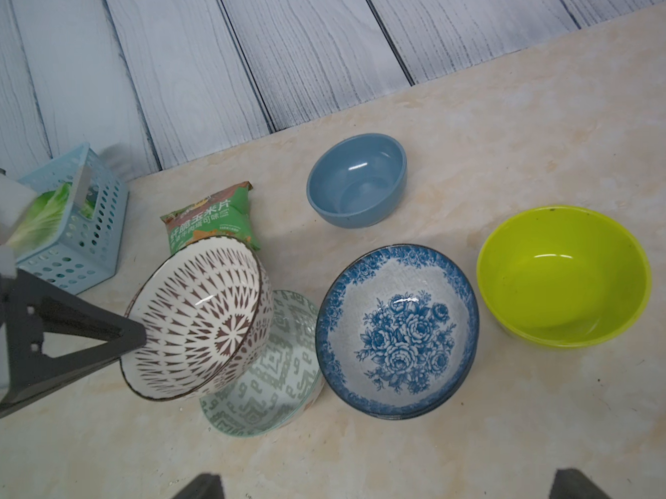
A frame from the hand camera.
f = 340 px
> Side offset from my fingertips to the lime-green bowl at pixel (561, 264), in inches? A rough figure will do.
It comes to 6 inches right.
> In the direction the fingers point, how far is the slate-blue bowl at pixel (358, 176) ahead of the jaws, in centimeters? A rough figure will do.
Still 35 centimeters.
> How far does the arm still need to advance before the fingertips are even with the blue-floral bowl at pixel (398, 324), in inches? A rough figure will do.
It's 7 inches.
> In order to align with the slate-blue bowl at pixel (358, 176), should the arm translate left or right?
I'd say left.
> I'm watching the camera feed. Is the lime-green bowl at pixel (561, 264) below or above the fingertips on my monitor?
In the frame, the lime-green bowl at pixel (561, 264) is above the fingertips.
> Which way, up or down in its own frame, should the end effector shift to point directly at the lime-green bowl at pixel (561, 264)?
It's down.
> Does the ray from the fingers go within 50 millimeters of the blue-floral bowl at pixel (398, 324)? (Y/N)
N
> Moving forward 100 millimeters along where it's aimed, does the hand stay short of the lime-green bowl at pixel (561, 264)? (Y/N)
Y
